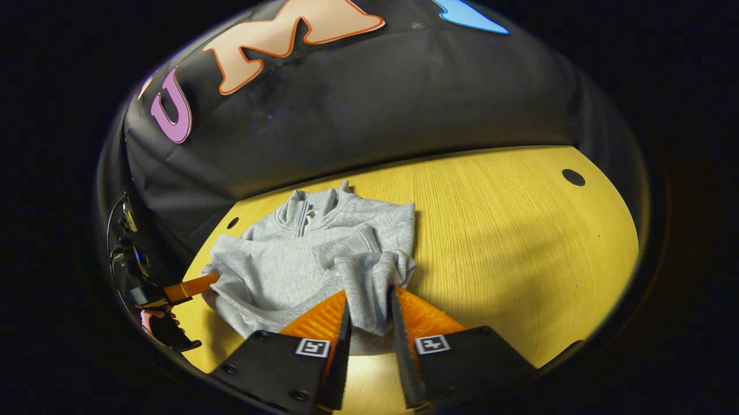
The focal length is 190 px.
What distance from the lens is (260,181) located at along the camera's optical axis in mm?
448

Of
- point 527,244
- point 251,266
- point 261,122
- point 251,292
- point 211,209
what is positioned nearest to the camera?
point 527,244

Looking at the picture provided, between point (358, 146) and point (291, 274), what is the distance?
290 mm

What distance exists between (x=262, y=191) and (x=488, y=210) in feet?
1.801

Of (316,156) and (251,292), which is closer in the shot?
(251,292)

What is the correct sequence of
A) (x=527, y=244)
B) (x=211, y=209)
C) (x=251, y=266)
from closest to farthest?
(x=527, y=244), (x=251, y=266), (x=211, y=209)

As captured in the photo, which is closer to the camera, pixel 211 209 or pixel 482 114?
pixel 482 114

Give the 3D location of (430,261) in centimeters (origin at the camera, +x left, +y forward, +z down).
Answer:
(-6.7, 19.0, 6.1)

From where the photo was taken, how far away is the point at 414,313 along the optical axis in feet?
0.312

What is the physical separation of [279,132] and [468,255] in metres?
0.429

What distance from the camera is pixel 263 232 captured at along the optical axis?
1.043 feet

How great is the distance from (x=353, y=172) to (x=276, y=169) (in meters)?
0.201

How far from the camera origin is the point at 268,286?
0.211 meters

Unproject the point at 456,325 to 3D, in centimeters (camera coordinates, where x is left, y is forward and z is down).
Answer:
(-4.7, 7.4, 6.9)

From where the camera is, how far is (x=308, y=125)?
12.86 inches

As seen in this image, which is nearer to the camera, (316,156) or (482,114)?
(482,114)

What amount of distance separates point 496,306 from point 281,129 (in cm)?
48.4

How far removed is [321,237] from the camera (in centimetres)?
25.5

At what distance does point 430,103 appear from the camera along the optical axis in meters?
0.269

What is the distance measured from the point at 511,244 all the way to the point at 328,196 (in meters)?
0.286

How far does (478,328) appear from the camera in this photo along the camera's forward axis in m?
0.061

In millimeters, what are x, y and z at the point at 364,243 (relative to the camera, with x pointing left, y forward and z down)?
(6, 216, 42)

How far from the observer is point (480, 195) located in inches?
9.15
